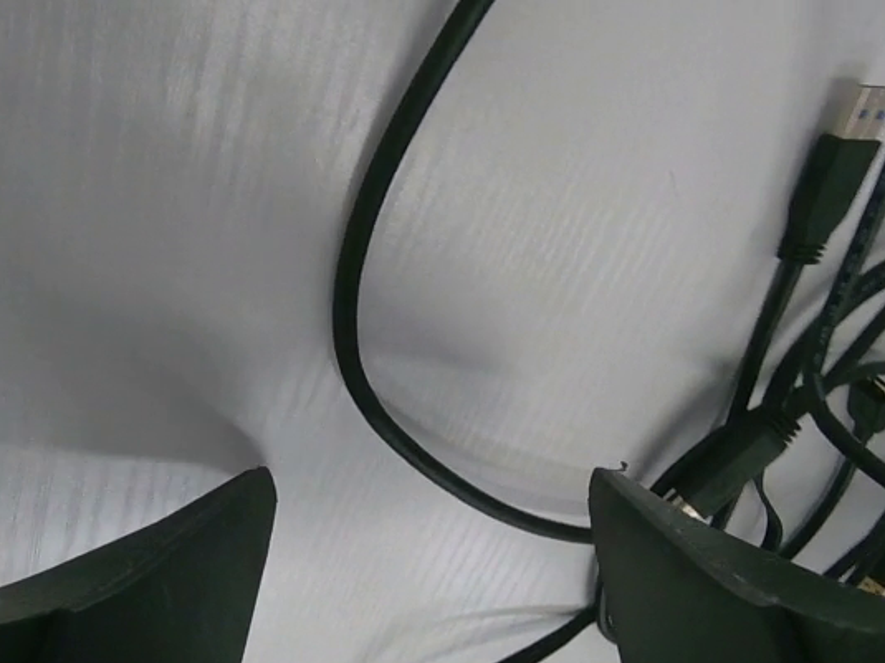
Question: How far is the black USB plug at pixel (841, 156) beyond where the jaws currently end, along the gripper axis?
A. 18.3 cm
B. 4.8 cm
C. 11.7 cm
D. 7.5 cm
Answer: D

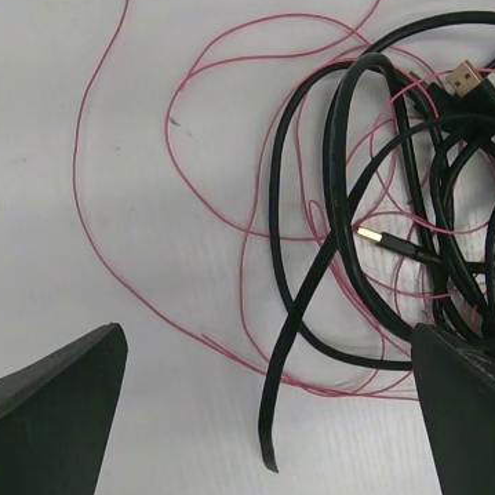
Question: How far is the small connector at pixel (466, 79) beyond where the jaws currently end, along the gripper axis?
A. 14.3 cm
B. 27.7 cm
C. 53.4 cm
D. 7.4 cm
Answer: A

